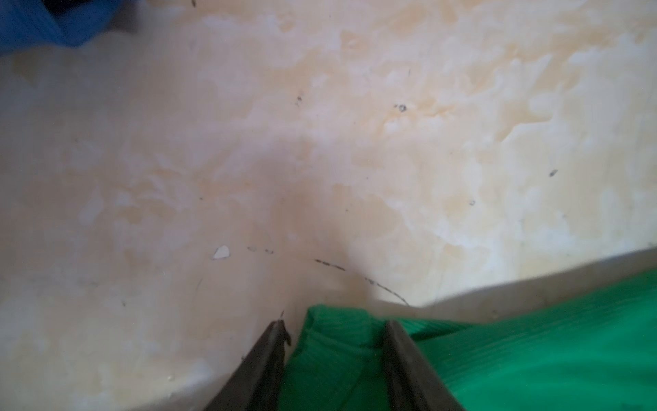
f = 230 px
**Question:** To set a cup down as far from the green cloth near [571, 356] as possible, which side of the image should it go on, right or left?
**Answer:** left

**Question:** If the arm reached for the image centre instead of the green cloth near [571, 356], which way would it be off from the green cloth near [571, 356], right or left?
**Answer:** left

